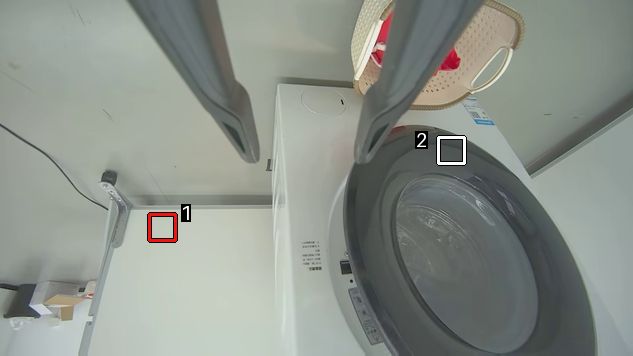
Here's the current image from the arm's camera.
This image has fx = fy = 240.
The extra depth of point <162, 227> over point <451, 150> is 41.7 centimeters.
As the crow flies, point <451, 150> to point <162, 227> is 96.5 centimeters.
